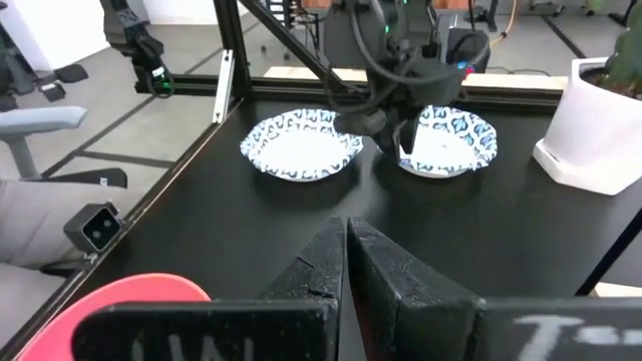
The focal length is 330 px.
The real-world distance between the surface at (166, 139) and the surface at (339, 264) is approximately 2809 mm.
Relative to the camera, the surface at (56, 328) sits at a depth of 267 mm.
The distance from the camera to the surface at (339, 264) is 73 mm.
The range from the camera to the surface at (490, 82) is 714 mm.
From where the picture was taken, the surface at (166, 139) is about 2584 mm away.
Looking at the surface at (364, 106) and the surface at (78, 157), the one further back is the surface at (78, 157).
